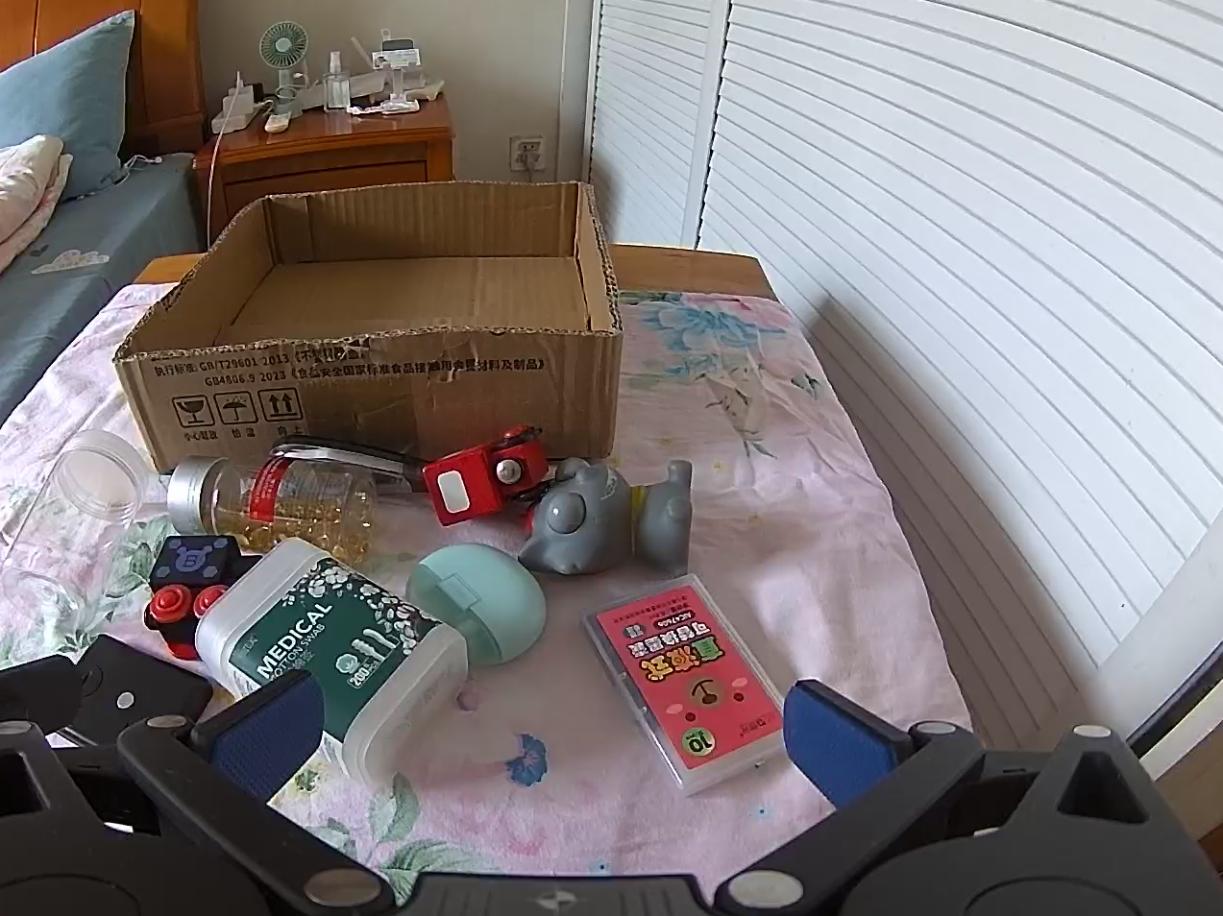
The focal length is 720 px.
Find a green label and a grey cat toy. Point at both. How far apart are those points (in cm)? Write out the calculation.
Green label: at (337, 626), depth: about 23.9 cm
Grey cat toy: at (593, 521), depth: about 29.1 cm
Gap across the image: about 9.8 cm
Depth gap = 29.1 - 23.9 = 5.2 cm
Straight-line distance = sqrt(gap across the image^2 + depth gap^2) = sqrt(9.8^2 + 5.2^2) = 11.1 cm
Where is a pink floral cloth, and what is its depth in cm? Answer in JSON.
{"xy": [540, 773], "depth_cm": 24.6}
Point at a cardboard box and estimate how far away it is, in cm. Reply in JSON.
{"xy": [492, 283], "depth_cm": 48.9}
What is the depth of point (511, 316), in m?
0.448
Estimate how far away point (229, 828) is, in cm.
6.4
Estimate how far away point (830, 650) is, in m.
0.280
